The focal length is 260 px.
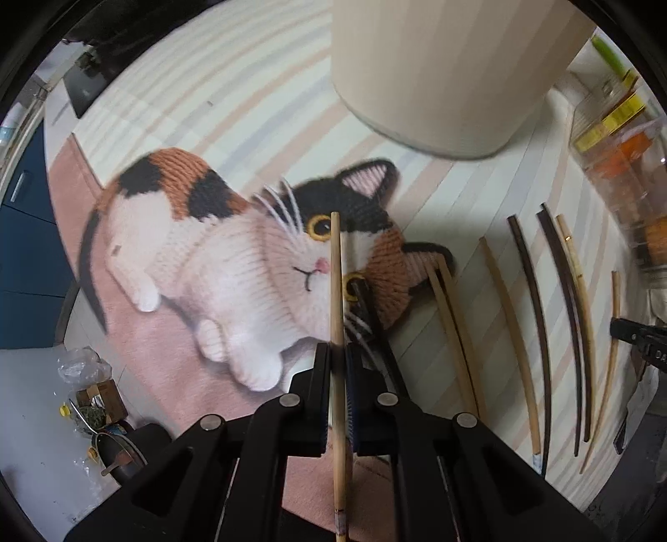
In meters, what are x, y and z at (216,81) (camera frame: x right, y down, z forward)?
(-0.108, -0.184, 0.159)

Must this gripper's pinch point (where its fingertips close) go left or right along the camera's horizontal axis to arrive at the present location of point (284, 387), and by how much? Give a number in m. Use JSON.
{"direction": "left", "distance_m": 0.029}

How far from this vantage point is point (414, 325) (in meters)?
0.14

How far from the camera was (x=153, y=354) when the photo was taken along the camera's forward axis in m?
0.14

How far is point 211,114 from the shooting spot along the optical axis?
155 mm

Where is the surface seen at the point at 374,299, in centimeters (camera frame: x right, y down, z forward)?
(2.2, 0.9, 14.1)

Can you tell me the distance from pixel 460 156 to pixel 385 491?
9.24 inches

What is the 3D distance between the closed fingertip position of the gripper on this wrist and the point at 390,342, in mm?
32

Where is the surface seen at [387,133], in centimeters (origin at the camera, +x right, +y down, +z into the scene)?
(3.4, -9.9, 14.6)

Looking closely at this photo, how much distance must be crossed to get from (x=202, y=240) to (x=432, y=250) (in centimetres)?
14.2

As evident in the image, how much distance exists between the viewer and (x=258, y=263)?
14.2 cm

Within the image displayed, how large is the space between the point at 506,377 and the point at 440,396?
0.05 meters

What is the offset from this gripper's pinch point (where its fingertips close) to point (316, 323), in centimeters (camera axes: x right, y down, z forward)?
(-1.0, -1.2, 0.9)

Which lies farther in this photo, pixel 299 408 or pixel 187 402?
pixel 187 402

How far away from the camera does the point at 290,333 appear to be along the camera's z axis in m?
0.14

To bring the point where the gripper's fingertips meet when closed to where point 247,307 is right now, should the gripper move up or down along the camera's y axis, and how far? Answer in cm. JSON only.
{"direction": "up", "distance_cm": 2.1}

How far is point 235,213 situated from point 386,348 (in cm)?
12.1

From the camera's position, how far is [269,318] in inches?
5.48

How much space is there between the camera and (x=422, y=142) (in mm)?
139

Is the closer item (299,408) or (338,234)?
(299,408)

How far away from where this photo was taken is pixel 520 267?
0.472 ft

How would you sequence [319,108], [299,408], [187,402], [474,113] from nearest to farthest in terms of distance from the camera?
[299,408] < [474,113] < [187,402] < [319,108]

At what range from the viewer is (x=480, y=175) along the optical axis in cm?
15.0

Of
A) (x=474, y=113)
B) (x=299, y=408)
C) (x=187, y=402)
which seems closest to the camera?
(x=299, y=408)

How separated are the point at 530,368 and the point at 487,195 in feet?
0.42

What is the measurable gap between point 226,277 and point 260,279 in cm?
2.2

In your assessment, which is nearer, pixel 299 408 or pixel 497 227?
pixel 299 408
